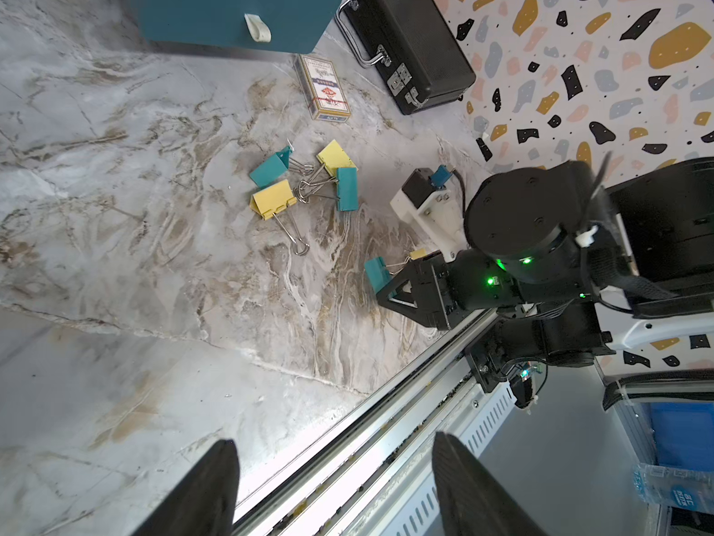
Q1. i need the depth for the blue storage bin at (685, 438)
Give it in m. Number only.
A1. 0.787

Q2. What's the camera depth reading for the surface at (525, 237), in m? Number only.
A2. 0.196

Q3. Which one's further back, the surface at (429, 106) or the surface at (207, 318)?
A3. surface at (429, 106)

